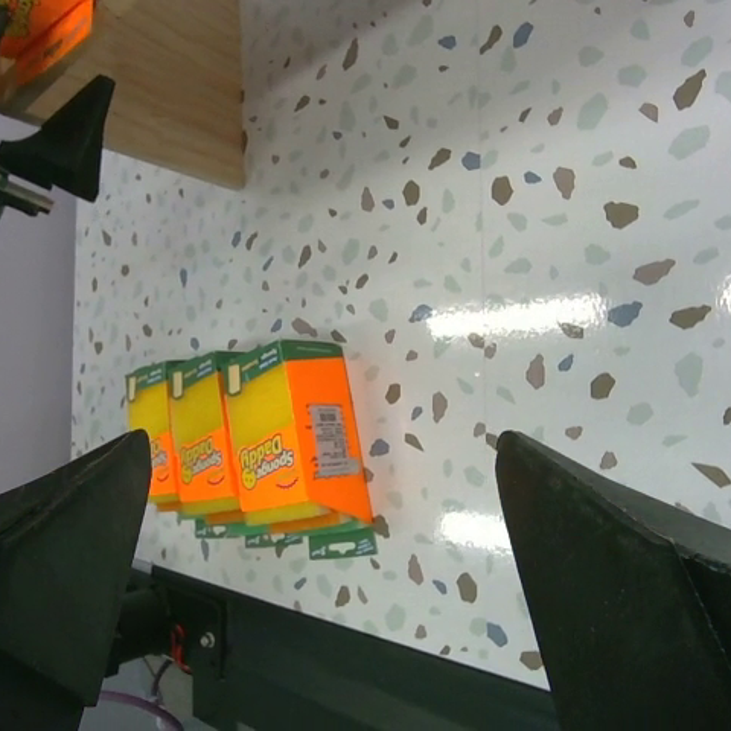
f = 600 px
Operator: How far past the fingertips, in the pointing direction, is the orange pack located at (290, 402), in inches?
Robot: Roughly 6.6 inches.
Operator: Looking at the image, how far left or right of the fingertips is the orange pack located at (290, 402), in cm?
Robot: Roughly 2.4 centimetres left.
